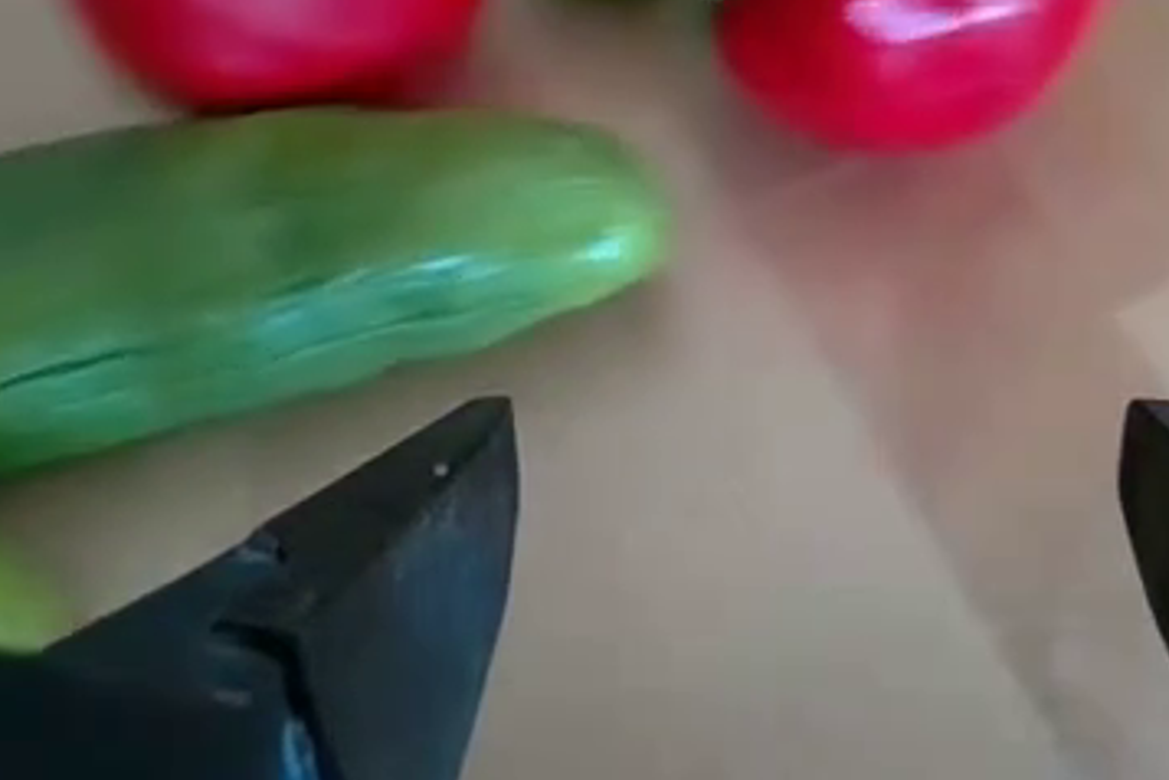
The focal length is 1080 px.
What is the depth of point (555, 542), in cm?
17.0
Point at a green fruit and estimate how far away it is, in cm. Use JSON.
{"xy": [93, 293], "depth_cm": 14.7}
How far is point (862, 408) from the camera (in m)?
0.178
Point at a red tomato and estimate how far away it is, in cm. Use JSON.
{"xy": [902, 21], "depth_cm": 15.7}
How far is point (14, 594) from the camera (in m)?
0.146
